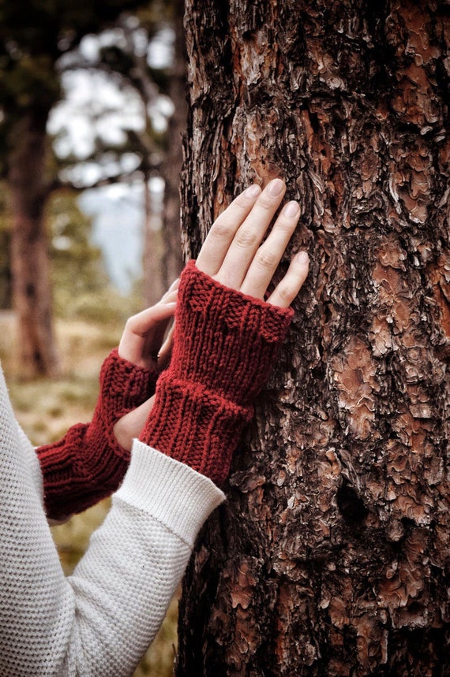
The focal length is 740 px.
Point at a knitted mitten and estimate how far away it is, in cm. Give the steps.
Pixel: (212, 373)
Edges: (189, 464), (234, 291)
Apparent size = √((234 − 189)² + (464 − 291)²) = 179 px
True size ≈ 12.0 cm
Distance = focal length × true size ÷ apparent size = 740 × 12.0 ÷ 179 = 49.6 cm
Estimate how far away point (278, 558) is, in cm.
51.9
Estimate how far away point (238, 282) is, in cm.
49.8
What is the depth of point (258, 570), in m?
0.53
